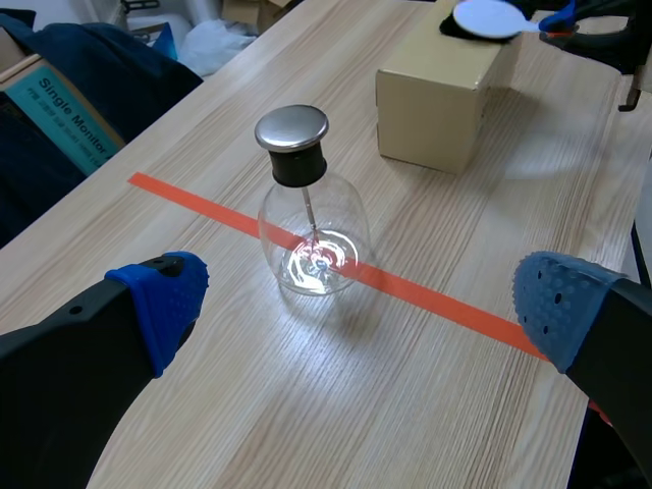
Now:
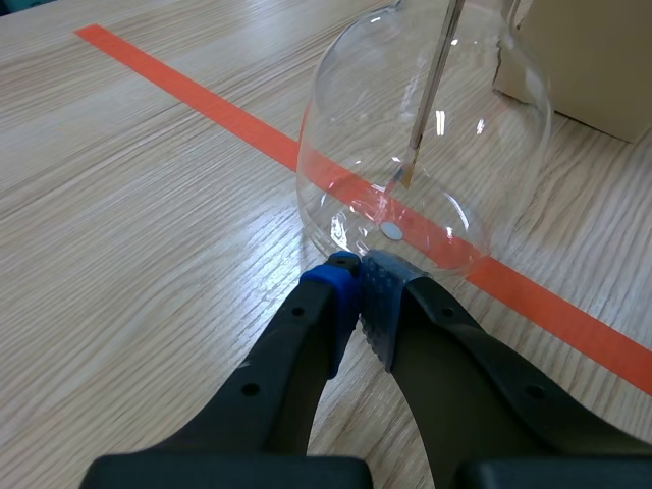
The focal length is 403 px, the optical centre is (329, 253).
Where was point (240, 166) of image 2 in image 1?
[240, 247]
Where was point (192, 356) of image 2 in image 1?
[236, 346]
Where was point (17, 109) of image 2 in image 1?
[116, 241]
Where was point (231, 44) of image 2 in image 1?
[219, 165]
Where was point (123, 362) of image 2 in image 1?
[208, 355]
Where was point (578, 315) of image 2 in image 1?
[415, 287]
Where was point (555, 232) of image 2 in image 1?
[408, 244]
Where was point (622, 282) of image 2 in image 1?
[441, 264]
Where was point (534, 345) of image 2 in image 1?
[392, 307]
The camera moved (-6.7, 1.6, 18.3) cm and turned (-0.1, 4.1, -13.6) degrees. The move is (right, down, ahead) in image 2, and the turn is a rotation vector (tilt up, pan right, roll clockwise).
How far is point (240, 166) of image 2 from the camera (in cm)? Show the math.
Match in image 1: (240, 247)
Lens distortion: small
With the camera's turn undone = (240, 247) rotated by (0.1, -4.1, 13.6) degrees = (214, 222)
Parallax in y = 222 - 166 = 56 px
Pixels from centre = 222 - 253 = -31 px
Depth = (focal length * move down - pixels from centre * move ahead) / parallax = (403 * 1.6 - (-31) * 18.3) / 56 = (644.8 - (-567.3)) / 56 = 1212.1 / 56 = 21.6 cm
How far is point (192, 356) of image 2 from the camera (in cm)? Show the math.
Match in image 1: (236, 346)
Lens distortion: small
With the camera's turn undone = (236, 346) rotated by (0.1, -4.1, 13.6) degrees = (186, 319)
Parallax in y = 319 - 356 = -37 px
Pixels from centre = 319 - 253 = 66 px
Depth = (focal length * move down - pixels from centre * move ahead) / parallax = (403 * 1.6 - 66 * 18.3) / (-37) = (644.8 - 1207.8) / (-37) = -563 / (-37) = 15.2 cm
